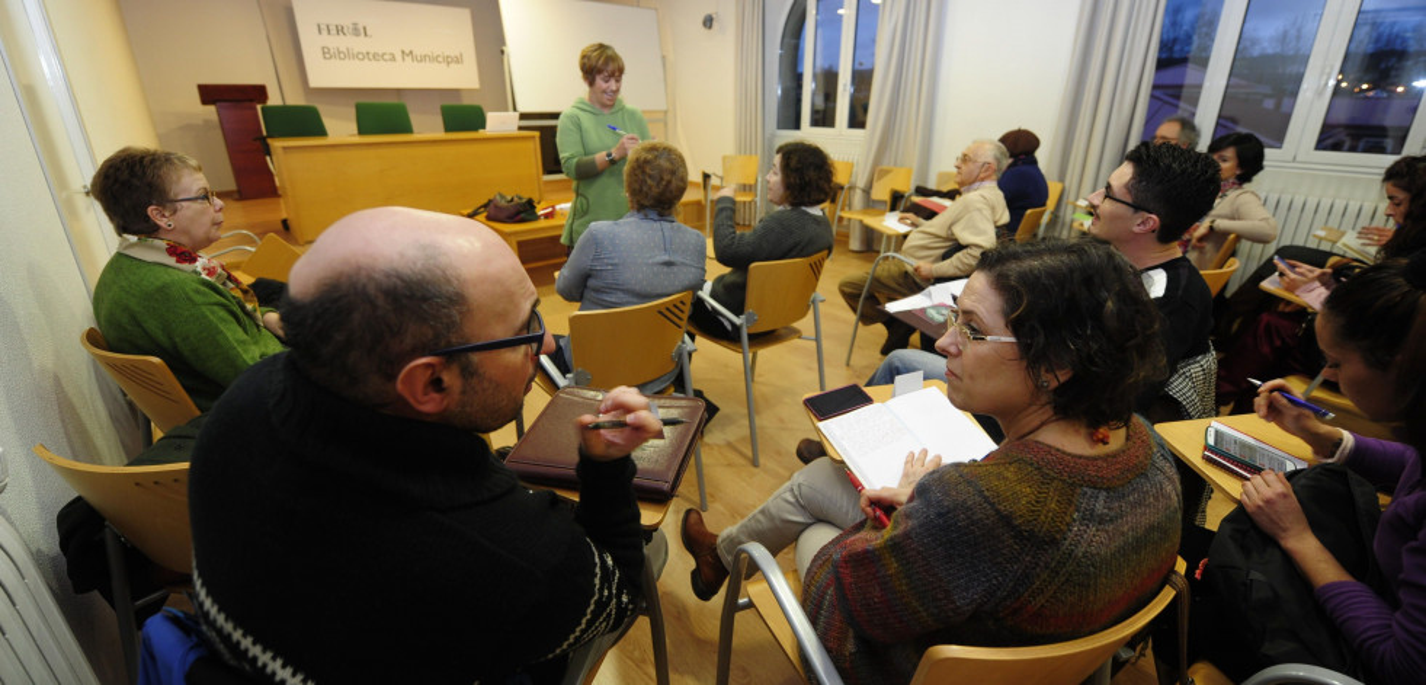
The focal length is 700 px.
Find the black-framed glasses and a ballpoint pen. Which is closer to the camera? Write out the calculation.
Black-framed glasses: at (505, 342), depth ≈ 70.2 cm
Ballpoint pen: at (627, 423), depth ≈ 84.6 cm
Depths: 70.2 < 84.6
Closer to the camera: black-framed glasses
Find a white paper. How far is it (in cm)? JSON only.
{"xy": [903, 435], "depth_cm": 118.2}
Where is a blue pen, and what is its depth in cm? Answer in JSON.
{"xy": [1298, 402], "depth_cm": 113.0}
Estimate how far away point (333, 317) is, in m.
0.639
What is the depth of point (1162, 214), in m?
1.436
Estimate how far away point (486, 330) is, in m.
0.694
